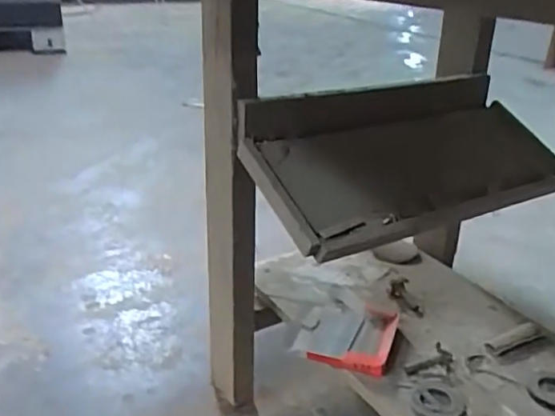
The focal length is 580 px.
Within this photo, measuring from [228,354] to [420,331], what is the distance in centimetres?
31.3

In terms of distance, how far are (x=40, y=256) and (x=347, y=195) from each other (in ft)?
3.071

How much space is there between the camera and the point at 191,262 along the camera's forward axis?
1.450 metres

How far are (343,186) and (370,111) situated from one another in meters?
0.121

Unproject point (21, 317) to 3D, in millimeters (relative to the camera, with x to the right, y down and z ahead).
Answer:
(-534, 228, 1198)

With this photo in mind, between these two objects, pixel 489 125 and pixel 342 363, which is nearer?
pixel 342 363

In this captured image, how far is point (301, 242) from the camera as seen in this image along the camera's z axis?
0.651 meters

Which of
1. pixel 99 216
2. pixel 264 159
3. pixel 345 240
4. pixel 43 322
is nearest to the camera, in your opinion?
pixel 345 240

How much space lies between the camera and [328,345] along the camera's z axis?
826mm

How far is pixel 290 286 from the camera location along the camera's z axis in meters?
0.994

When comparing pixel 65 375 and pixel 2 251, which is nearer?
pixel 65 375

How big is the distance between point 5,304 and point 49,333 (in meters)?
0.160

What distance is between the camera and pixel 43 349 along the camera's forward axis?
109.1cm

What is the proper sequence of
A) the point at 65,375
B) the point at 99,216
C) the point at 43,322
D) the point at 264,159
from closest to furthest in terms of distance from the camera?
the point at 264,159
the point at 65,375
the point at 43,322
the point at 99,216

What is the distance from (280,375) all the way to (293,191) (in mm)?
405

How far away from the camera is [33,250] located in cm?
145.7

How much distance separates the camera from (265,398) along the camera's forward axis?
1009 mm

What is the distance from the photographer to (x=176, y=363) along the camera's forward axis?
3.504 feet

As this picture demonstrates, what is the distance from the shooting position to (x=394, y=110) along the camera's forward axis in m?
0.872

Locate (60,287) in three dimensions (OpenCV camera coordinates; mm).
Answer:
(-475, 174, 1258)

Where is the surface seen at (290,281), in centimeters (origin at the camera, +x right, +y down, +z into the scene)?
(2.3, 12.8, 100.9)

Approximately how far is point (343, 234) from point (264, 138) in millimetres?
200

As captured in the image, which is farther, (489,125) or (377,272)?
(377,272)
